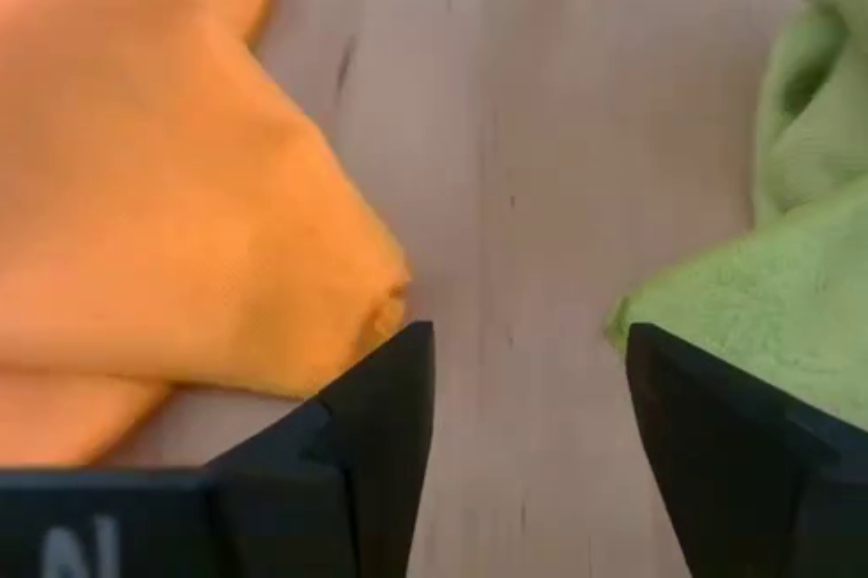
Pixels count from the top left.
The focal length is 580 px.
In the wrist camera image, what side-to-side and up-down translation aligns the tool tip with the orange towel at column 122, row 207 (cm)? Answer: Left 11.0 centimeters, up 1.3 centimeters.
The distance from the gripper fingertips to the green towel at column 863, row 278 is what (cm)? Answer: 11.7 centimeters.
What forward advance puts the fingertips level with the orange towel at column 122, row 207 (cm)? Answer: 5.9 centimeters.
